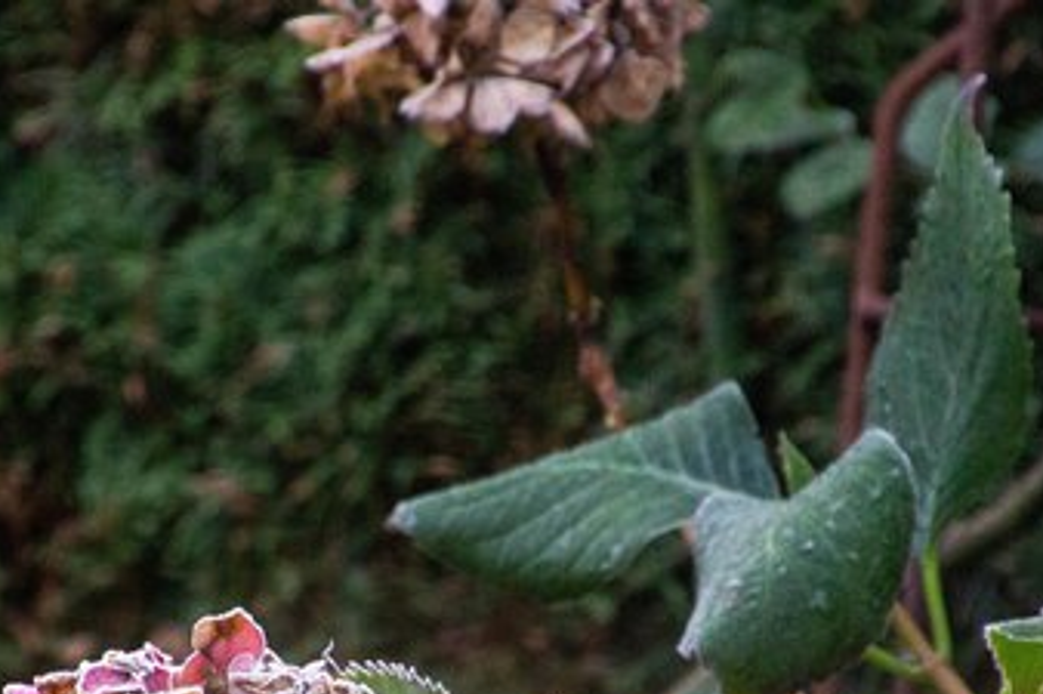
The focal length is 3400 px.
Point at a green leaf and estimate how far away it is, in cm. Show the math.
Location: (958, 340)
Edges: (924, 544), (964, 112)
Size in pixels = √((964 - 924)² + (544 - 112)²) = 434 px
Actual size ≈ 14.3 cm
Distance from the camera = focal length × actual size / size in pixels = 3400 × 14.3 / 434 = 112.0 cm
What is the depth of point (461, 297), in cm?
147.8
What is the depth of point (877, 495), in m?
1.024
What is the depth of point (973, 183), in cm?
109.6
